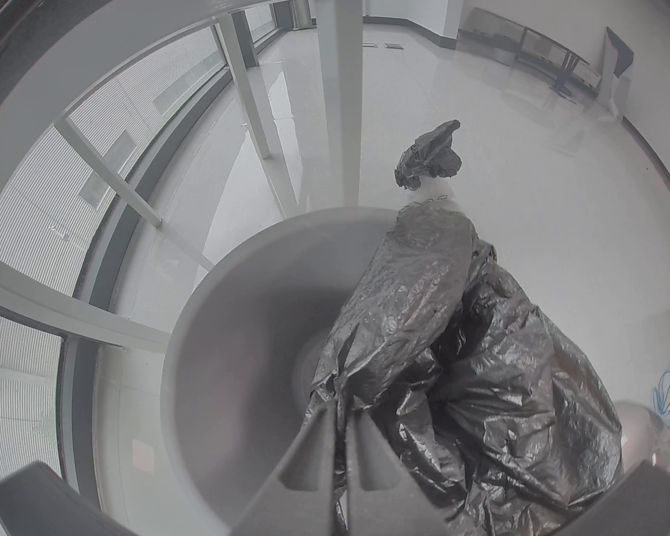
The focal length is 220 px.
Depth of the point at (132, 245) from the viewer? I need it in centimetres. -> 44.9 cm.
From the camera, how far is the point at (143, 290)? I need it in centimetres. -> 39.3 cm.
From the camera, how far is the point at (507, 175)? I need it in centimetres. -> 47.1 cm.
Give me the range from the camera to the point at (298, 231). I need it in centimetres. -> 14.9 cm.
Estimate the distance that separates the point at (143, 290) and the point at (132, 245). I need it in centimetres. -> 15.8 cm.
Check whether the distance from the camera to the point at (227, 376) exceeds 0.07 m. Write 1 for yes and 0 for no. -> 1
